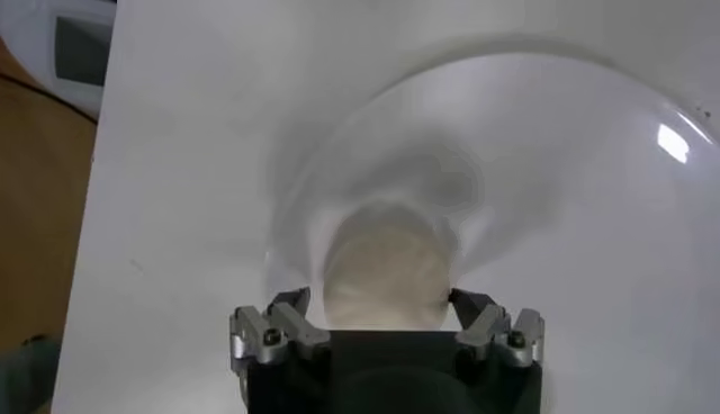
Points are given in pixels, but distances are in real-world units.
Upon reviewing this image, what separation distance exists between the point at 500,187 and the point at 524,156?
0.081 feet

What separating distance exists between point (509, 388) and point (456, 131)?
0.15m

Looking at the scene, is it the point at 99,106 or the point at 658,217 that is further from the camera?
the point at 99,106

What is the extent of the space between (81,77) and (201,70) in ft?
2.35

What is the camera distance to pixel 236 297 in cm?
25.3

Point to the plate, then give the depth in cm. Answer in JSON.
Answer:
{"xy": [585, 203], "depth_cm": 24.4}

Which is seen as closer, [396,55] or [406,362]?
[406,362]

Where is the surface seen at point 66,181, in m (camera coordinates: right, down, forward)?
(-0.845, -0.084, 1.050)

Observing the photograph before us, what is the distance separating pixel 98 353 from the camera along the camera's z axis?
254mm

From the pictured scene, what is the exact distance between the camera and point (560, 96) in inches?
9.10

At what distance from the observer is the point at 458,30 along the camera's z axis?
0.25 metres

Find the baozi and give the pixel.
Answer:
(388, 276)

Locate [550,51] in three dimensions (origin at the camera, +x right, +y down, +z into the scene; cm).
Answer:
(12.3, -10.6, 24.5)

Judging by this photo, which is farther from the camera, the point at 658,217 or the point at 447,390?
the point at 658,217

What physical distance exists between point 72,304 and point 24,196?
1117mm

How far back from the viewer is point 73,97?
2.564ft

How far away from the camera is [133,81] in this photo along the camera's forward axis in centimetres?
24.8

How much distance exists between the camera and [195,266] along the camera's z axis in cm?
25.2

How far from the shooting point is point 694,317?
0.24 m
